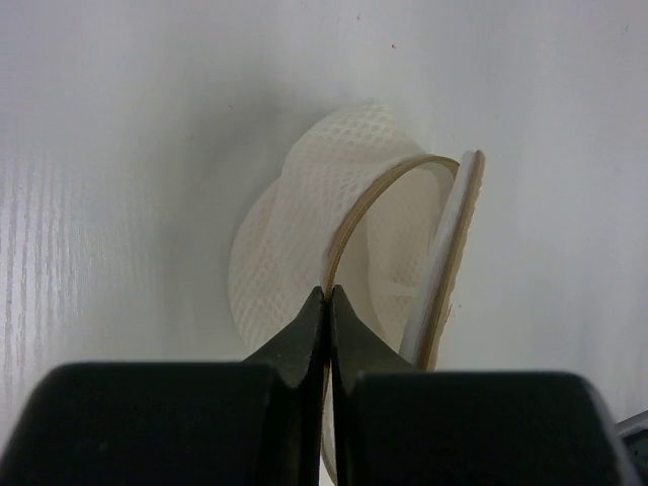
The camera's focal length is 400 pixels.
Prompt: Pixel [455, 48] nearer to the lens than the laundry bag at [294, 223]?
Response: No.

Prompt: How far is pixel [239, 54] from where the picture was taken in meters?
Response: It's 0.205 m away.

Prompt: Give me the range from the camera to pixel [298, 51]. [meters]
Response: Somewhere near 0.220 m.

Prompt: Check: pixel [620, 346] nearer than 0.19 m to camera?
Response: No.

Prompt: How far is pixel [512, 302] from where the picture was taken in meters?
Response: About 0.338 m from the camera.

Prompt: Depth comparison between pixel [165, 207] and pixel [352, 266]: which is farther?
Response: That's pixel [352, 266].

